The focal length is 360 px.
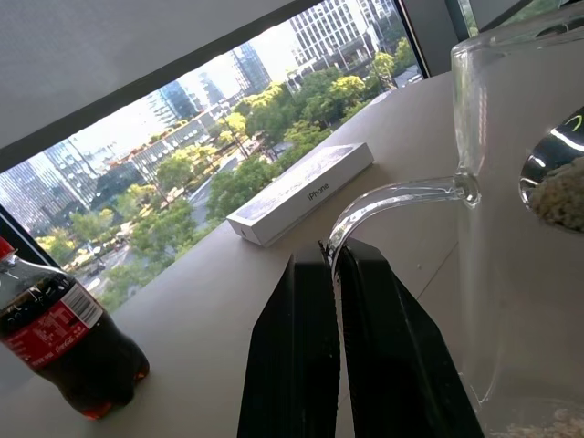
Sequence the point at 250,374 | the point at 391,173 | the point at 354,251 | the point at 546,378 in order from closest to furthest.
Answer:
1. the point at 250,374
2. the point at 354,251
3. the point at 546,378
4. the point at 391,173

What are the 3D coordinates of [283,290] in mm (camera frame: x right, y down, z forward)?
(-2, 14, 73)

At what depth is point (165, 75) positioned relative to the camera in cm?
58.8

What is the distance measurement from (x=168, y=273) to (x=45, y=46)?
1.189 ft

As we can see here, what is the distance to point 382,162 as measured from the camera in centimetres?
43.0

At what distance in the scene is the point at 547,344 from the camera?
13.8cm

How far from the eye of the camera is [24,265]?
0.834 feet

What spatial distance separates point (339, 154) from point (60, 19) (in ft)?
1.44

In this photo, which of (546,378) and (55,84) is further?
(55,84)

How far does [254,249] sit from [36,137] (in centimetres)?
35.8

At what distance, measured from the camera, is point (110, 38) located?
542 mm

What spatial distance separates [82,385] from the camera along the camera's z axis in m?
0.27

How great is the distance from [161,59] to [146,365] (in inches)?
19.22

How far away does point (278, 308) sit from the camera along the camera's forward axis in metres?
0.07

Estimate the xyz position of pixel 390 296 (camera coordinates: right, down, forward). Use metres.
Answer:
(0.019, 0.015, 0.070)

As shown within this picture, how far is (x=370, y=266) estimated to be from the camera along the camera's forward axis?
7.7cm

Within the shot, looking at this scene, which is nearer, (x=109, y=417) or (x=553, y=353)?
(x=553, y=353)

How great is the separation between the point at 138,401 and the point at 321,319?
0.884ft

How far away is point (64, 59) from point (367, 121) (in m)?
0.48

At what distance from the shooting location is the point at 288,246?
1.204 ft

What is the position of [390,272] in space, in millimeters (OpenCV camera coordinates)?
(20, 11, 76)

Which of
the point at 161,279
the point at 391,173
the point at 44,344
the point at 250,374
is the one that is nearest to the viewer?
the point at 250,374

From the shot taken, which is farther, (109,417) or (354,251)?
(109,417)
